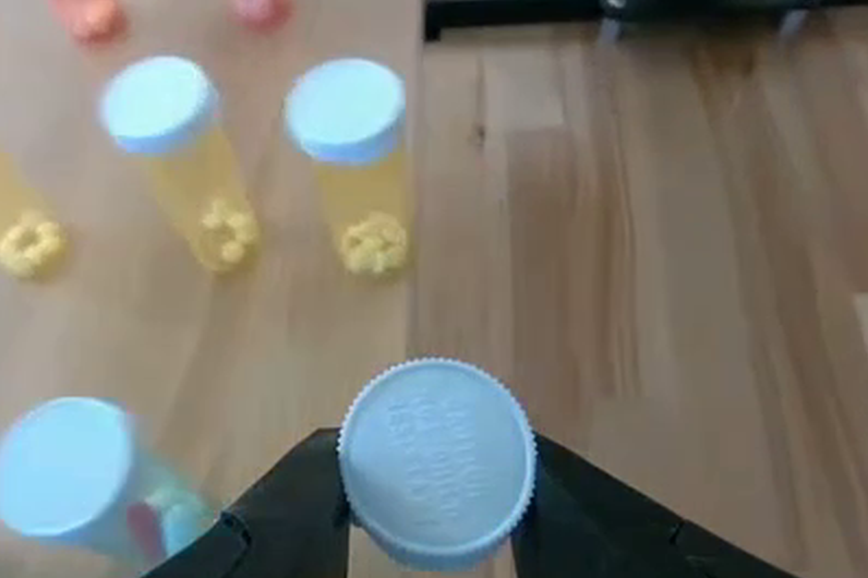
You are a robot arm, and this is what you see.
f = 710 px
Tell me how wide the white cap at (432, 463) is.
2.7 cm
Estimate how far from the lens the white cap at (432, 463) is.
9.0 cm
